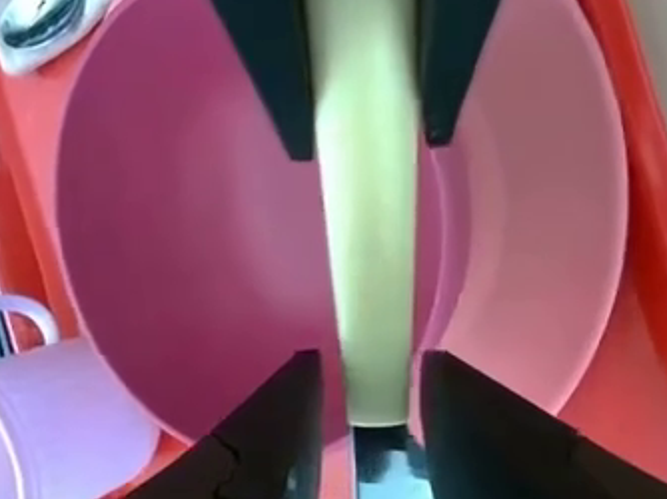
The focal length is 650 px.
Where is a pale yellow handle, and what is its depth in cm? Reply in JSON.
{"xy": [354, 16], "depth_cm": 9.7}
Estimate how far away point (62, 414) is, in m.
0.29
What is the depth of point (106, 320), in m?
0.24
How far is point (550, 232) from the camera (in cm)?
20.2
